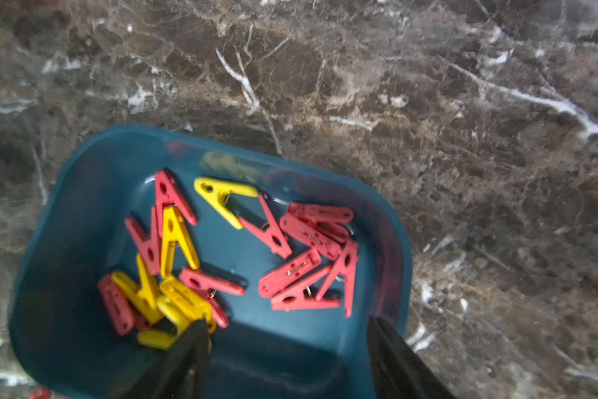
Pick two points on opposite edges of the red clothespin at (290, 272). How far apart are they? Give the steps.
Physical span ≈ 6.0 cm
Opposite edges: (259, 292), (319, 254)
Span in pixels = √((319 - 259)² + (292 - 254)²) = 71 px
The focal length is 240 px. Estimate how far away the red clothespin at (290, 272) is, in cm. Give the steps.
Distance from the camera = focal length · physical span / span in pixels = 240 · 6.0 / 71 = 20.3 cm
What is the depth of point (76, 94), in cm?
25.7
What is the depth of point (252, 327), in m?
0.203
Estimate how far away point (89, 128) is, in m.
0.249
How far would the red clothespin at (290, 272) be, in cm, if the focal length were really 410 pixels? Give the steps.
Distance from the camera = focal length · physical span / span in pixels = 410 · 6.0 / 71 = 34.6 cm
